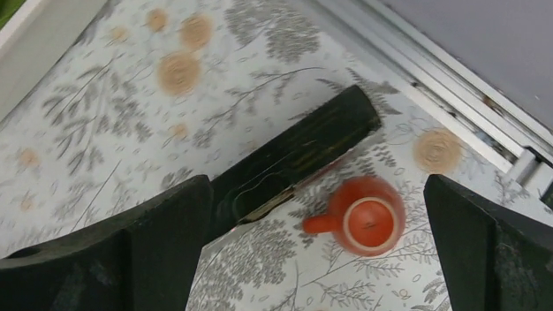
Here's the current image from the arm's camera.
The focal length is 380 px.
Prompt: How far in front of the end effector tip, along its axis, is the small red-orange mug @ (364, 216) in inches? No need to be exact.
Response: 2 inches

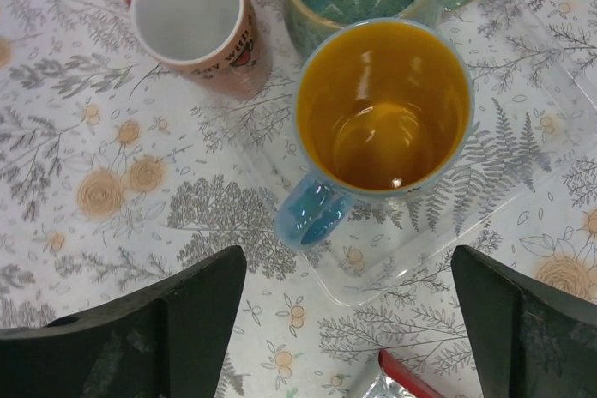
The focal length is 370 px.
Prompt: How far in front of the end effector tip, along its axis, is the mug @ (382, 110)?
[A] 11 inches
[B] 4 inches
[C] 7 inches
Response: [B] 4 inches

